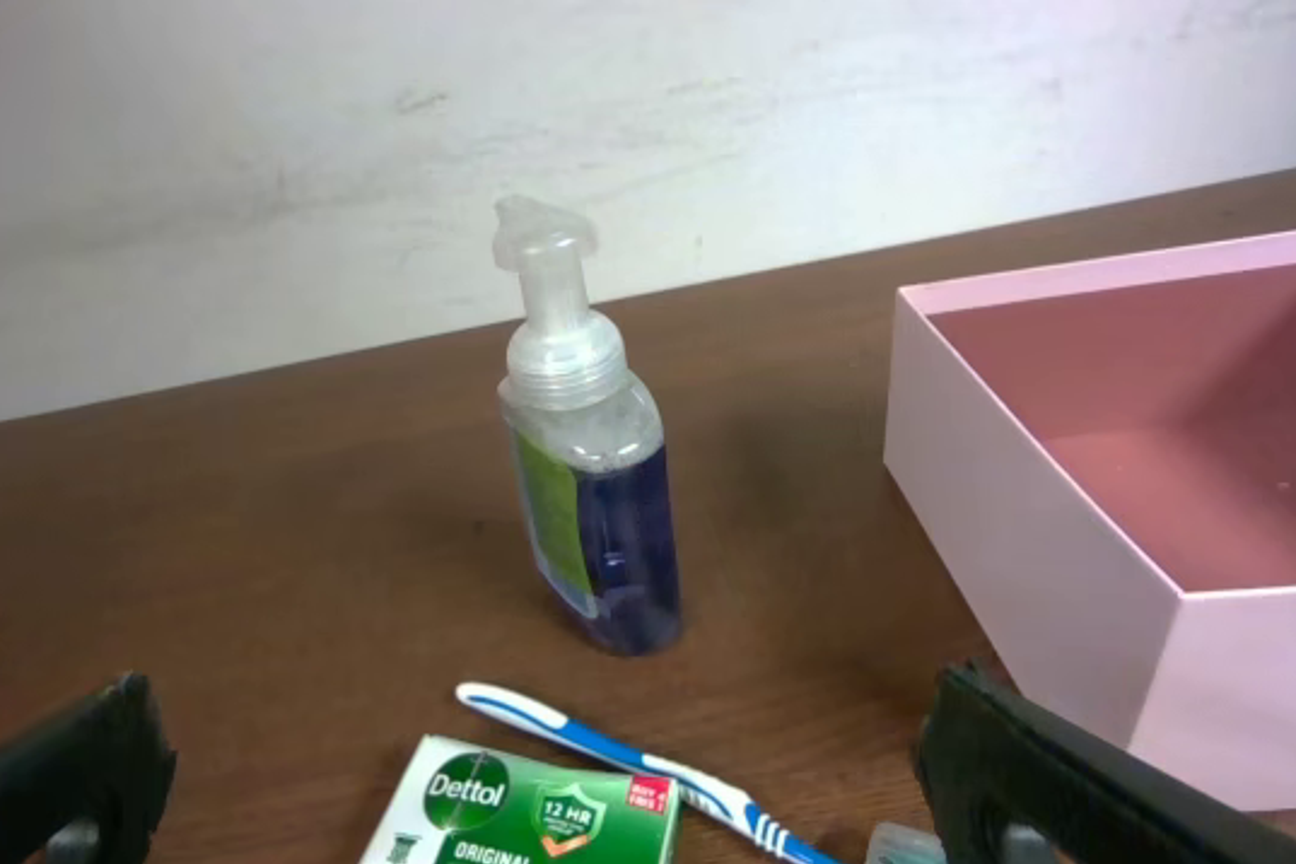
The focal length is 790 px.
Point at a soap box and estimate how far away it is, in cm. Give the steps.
Location: (491, 809)
Edges: (392, 802), (679, 802)
Size in the image = 679 - 392 = 287 px
Actual size ≈ 8.9 cm
Depth = focal length * actual size / size in the image = 790 * 8.9 / 287 = 24.5 cm
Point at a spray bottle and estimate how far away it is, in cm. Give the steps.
Location: (582, 418)
Edges: (513, 439), (655, 408)
Size in the image = sqrt((655 - 513)^2 + (439 - 408)^2) = 145 px
Actual size ≈ 5.0 cm
Depth = focal length * actual size / size in the image = 790 * 5.0 / 145 = 27.2 cm
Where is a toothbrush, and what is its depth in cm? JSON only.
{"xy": [722, 800], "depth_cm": 24.6}
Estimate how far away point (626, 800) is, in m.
0.233
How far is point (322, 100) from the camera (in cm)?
53.5
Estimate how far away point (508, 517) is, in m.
0.413
